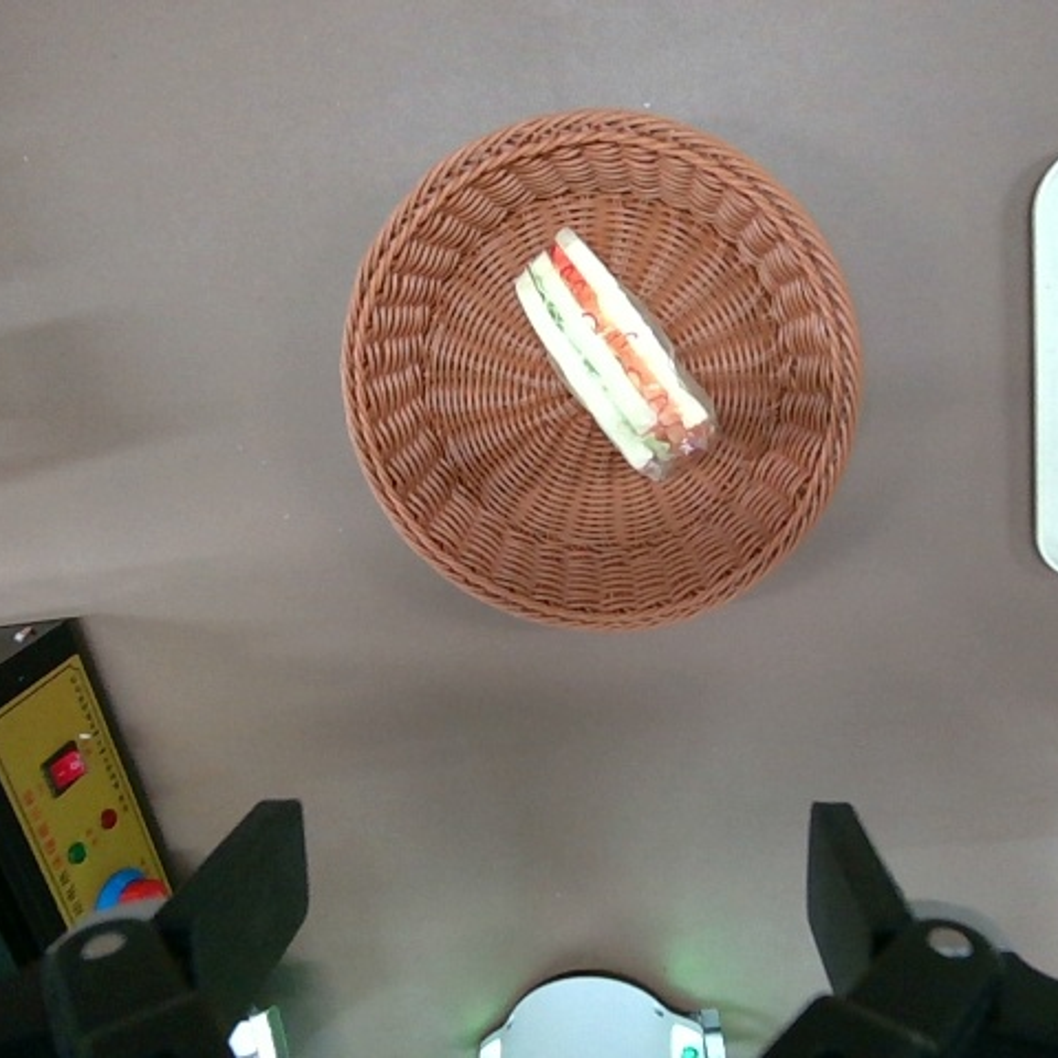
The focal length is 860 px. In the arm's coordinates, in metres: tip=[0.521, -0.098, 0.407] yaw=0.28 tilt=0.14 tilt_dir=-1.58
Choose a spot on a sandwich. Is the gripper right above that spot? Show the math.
Sandwich: at (613, 358)
Going straight down, the gripper lands at: (630, 432)
Error right in the picture ≈ -0.006 m
Error up in the picture ≈ 0.057 m
Picture right, in the arm's axes = (cos(yaw), sin(yaw)) = (cos(0.28), sin(0.28)) = (0.961, 0.276)
Picture up, in the arm's axes = (-sin(yaw), cos(yaw)) = (-0.276, 0.961)
Move = error right × picture right + error up × picture up = -0.006 × (0.961, 0.276) + 0.057 × (-0.276, 0.961) = (-0.021, 0.053) m
New position = tip + move = (0.521, -0.098) + (-0.021, 0.053) = (0.500, -0.045) m
Length of the move = √((-0.021)² + 0.053²) = 0.057 m
Lined up (within 0.02 m)? 0.057 ≥ 0.02, so no
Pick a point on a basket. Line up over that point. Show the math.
Basket: at (446, 441)
Going straight down, the gripper lands at: (630, 432)
Error right in the picture ≈ -0.118 m
Error up in the picture ≈ -0.004 m
Picture right, in the arm's axes = (cos(yaw), sin(yaw)) = (cos(0.28), sin(0.28)) = (0.961, 0.276)
Picture up, in the arm's axes = (-sin(yaw), cos(yaw)) = (-0.276, 0.961)
Move = error right × picture right + error up × picture up = -0.118 × (0.961, 0.276) + (-0.004) × (-0.276, 0.961) = (-0.112, -0.036) m
New position = tip + move = (0.521, -0.098) + (-0.112, -0.036) = (0.409, -0.134) m
Length of the move = √((-0.112)² + (-0.036)²) = 0.118 m
Already lined up (within 0.02 m)? 0.118 ≥ 0.02, so no
